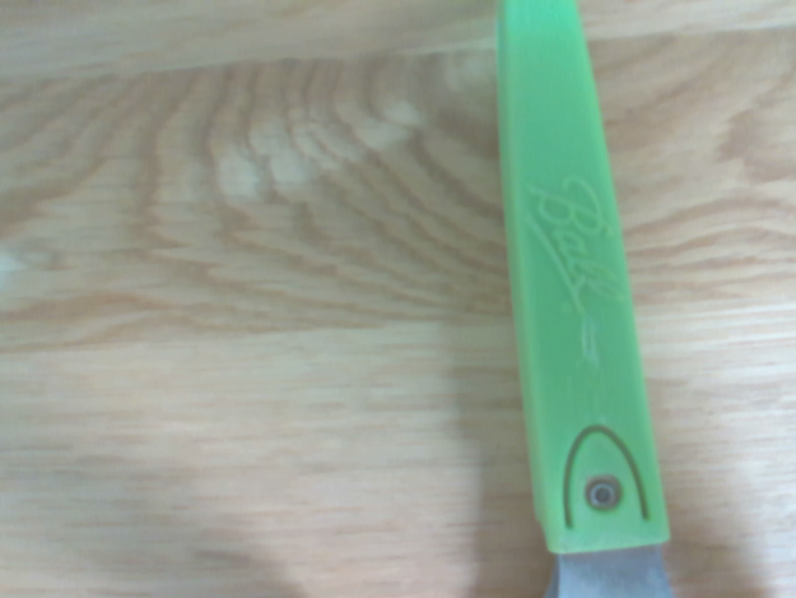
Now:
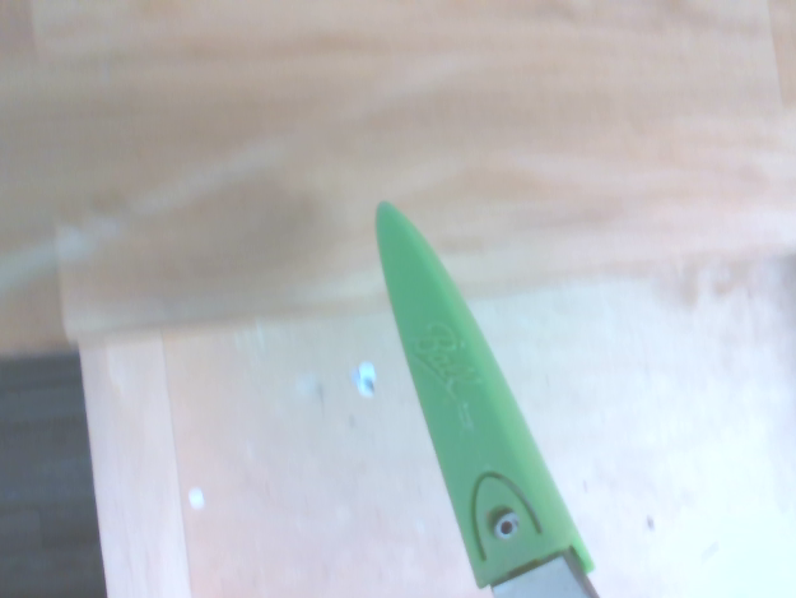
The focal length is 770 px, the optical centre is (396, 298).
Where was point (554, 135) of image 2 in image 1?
out of view
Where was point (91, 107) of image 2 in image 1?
out of view
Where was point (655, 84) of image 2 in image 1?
out of view
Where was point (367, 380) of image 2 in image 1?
out of view
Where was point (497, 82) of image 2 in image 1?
out of view
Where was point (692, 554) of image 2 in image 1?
out of view
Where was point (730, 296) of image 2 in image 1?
out of view
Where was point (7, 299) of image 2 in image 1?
out of view
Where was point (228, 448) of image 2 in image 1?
out of view
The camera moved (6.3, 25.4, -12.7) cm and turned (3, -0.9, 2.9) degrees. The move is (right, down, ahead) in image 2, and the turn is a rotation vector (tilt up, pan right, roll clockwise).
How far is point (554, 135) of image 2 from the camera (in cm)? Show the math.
In image 1: out of view, so can't triangulate
Depth ≈ 26.4 cm
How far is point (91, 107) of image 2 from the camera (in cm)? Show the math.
In image 1: out of view, so can't triangulate
Depth ≈ 26.3 cm
